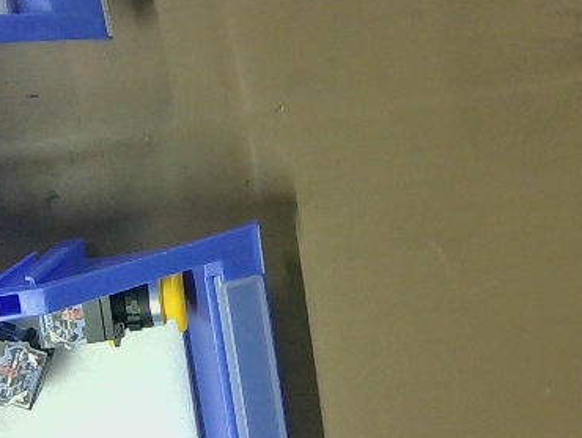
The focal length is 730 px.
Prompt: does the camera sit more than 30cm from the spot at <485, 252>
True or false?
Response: true

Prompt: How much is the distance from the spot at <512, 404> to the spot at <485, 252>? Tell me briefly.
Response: Around 9.9cm, point to point.

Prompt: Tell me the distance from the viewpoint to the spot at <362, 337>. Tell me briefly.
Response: About 45.1cm from the camera.

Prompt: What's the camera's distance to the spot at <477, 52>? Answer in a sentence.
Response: The spot at <477, 52> sits about 43.3cm away.

